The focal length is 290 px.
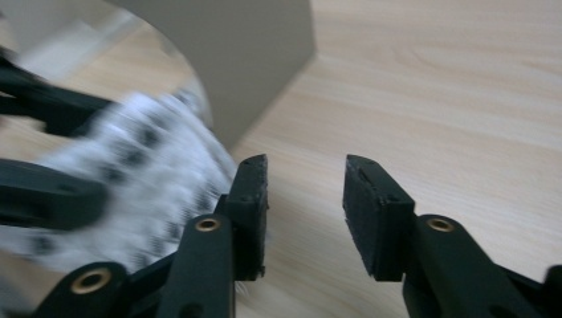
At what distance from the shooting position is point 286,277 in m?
0.14

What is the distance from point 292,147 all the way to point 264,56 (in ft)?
0.20

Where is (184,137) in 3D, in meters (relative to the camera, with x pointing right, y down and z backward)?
(-0.041, -0.009, -0.122)

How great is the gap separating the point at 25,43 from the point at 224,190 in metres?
0.38

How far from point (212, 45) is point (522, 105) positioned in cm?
18.2

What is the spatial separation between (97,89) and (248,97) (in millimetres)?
173

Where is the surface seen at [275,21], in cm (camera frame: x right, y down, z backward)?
(-0.3, -8.6, -18.0)

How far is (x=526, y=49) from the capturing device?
0.20m

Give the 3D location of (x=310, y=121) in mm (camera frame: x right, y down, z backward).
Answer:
(20, -25, -194)

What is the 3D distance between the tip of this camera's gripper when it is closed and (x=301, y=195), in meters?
0.05

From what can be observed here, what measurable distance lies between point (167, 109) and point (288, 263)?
0.09 metres

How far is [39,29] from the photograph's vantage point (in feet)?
1.11

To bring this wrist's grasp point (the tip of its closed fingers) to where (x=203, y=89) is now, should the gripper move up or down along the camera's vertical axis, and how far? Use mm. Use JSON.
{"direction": "up", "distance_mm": 43}

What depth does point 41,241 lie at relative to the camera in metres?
0.12

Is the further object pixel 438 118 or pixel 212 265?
pixel 438 118

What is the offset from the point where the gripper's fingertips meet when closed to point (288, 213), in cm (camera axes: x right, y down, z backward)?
(-0.5, 2.4, -4.4)

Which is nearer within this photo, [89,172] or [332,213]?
[89,172]

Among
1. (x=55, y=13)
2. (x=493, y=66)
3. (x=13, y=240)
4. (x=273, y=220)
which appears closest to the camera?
(x=13, y=240)

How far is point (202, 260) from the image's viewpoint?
5.7cm

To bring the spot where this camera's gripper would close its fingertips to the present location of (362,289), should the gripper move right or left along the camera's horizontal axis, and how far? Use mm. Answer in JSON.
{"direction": "right", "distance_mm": 28}

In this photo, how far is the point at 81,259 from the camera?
12.0 centimetres

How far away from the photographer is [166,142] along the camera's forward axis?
0.390ft

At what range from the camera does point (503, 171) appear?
0.15 meters

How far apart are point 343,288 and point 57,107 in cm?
15.3

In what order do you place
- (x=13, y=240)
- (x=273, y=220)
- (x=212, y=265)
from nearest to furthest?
1. (x=212, y=265)
2. (x=13, y=240)
3. (x=273, y=220)

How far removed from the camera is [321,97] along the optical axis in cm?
20.5
